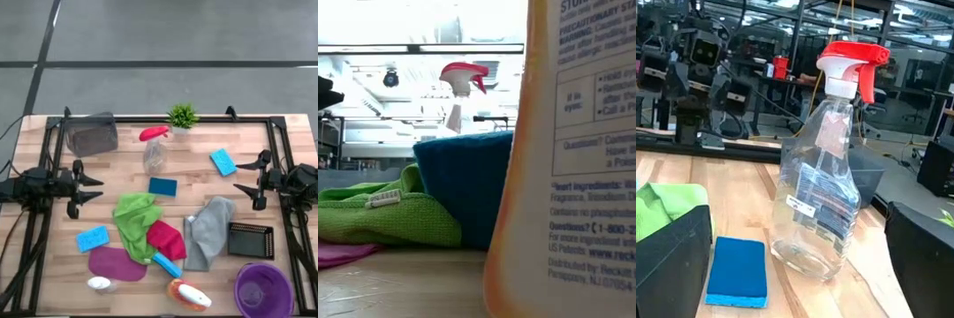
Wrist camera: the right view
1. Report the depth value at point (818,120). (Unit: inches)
15 in
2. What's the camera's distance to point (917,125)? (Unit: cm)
560 cm
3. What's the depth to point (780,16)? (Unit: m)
4.55 m
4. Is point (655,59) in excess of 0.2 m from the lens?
yep
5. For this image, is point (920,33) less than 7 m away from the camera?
yep
